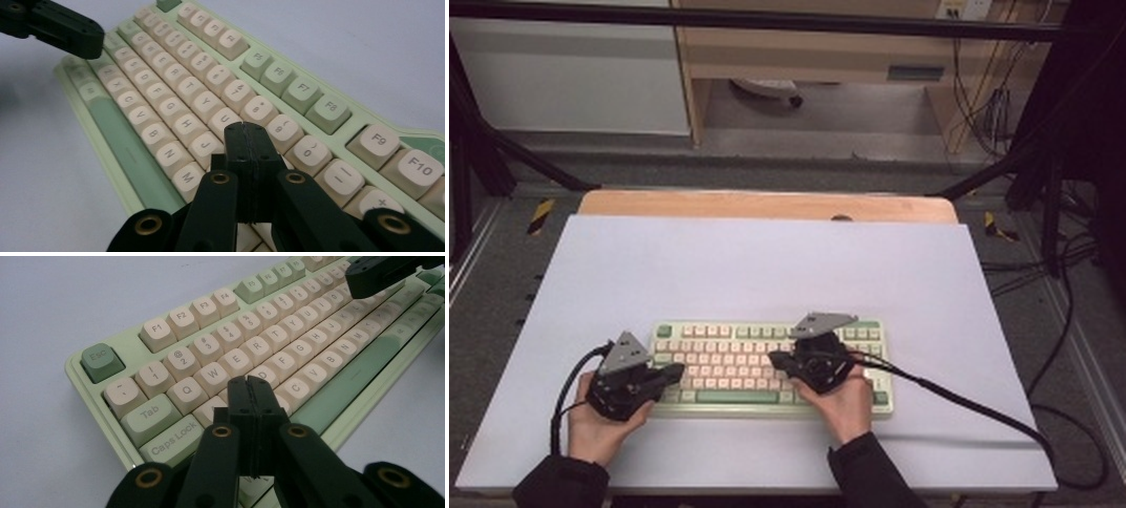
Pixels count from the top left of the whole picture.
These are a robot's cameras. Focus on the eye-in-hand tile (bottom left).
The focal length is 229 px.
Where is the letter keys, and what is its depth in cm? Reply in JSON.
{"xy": [273, 335], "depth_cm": 15.9}
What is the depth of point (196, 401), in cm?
12.8
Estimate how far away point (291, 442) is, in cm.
6.3
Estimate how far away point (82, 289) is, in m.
0.219
